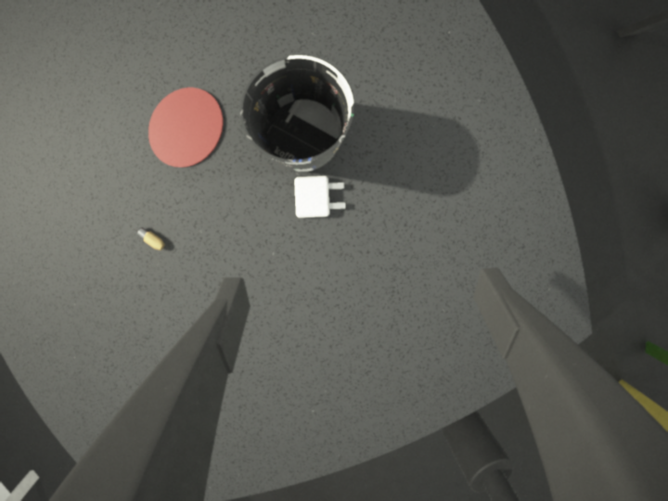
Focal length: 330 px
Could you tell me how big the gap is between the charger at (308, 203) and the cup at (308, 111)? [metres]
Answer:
0.007
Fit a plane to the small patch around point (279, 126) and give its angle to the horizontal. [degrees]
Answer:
0
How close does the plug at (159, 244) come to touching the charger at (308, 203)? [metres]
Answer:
0.166
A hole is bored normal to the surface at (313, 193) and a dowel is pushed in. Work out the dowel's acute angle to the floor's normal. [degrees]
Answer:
0
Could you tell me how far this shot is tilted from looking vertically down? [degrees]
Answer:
10
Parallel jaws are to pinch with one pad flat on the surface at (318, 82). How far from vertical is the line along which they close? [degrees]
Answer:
89
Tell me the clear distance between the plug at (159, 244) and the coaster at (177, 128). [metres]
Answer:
0.083
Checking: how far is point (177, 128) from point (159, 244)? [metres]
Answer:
0.140
